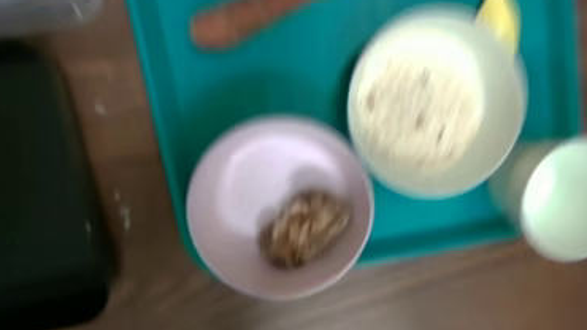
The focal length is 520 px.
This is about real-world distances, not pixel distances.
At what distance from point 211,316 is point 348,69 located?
21.2 cm

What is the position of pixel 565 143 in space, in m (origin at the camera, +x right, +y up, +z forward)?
(0.165, 0.013, 0.295)

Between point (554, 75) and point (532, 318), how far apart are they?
20.0 cm

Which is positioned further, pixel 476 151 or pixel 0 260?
pixel 0 260

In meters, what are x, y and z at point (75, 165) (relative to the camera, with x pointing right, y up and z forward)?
(-0.147, -0.001, 0.374)

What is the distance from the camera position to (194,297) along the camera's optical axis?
0.398 m

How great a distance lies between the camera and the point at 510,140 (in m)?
0.332

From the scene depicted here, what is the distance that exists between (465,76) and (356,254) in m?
0.146

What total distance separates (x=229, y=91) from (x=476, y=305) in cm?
25.7

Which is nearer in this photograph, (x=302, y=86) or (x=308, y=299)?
(x=302, y=86)

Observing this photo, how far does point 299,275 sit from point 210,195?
0.271 feet

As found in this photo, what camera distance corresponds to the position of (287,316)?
1.319 feet

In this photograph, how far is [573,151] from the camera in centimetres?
29.9

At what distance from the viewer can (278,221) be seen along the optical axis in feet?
1.216

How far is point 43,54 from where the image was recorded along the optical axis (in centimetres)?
36.7

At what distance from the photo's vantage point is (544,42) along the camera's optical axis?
14.35 inches

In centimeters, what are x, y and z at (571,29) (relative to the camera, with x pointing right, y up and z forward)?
(20.0, 9.8, 35.0)

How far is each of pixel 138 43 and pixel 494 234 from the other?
284 millimetres

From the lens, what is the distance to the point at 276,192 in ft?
1.220

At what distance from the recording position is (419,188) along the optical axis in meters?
0.344
